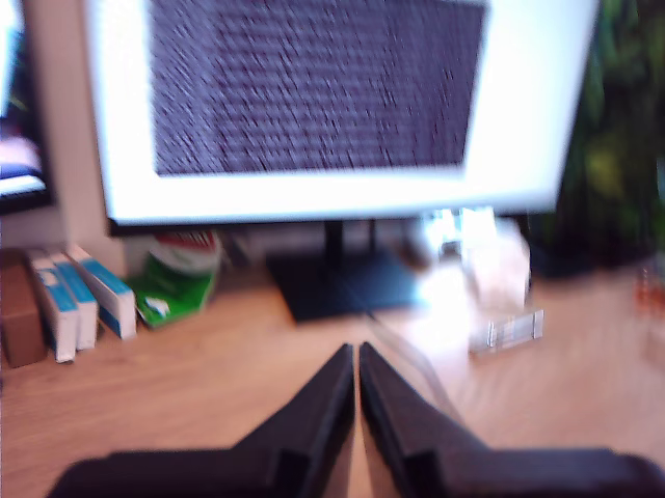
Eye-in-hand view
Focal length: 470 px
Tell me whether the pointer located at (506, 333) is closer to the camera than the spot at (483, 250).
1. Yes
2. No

1.

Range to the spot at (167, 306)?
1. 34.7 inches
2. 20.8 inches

2.

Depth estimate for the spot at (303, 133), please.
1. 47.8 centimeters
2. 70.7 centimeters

1.

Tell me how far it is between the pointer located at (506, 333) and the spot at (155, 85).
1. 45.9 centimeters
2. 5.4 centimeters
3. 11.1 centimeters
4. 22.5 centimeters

1.

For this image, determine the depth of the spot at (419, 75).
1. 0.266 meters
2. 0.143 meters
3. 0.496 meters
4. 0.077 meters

3.

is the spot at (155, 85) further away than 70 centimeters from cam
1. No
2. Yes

1.

